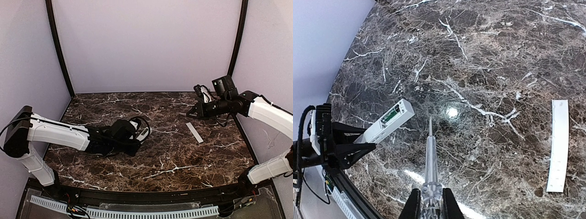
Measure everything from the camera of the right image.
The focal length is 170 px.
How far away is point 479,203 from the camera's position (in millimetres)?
262

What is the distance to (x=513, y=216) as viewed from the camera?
0.23 metres

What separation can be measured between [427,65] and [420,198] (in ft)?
1.15

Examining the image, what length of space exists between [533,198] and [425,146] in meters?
0.23

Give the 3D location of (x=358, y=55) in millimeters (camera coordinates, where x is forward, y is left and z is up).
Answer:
(589, 313, 211)

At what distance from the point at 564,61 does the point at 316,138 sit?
17.55 inches

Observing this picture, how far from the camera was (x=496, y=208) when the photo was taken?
0.808 feet

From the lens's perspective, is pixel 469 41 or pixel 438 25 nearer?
pixel 469 41

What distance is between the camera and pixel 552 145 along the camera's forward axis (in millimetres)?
229

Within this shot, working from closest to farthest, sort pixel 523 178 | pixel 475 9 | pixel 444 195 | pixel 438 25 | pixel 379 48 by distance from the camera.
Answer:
pixel 444 195
pixel 523 178
pixel 475 9
pixel 438 25
pixel 379 48

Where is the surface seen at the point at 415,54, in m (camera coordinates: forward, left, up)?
(0.426, 0.060, 0.145)

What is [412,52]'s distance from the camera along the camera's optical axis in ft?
1.42

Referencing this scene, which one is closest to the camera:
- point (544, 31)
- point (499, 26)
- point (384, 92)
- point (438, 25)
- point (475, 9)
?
point (544, 31)

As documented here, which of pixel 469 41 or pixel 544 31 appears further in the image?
pixel 469 41

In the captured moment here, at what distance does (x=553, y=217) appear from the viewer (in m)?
0.20

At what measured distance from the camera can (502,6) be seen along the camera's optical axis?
1.097 feet

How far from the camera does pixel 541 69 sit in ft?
0.88

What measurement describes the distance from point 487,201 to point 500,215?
3.6cm

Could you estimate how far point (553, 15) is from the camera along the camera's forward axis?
0.27m

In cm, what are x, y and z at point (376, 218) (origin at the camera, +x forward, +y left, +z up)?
(35.9, 16.0, -28.4)

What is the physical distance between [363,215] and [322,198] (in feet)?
0.97

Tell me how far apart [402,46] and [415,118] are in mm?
226

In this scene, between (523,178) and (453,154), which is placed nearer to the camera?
(523,178)
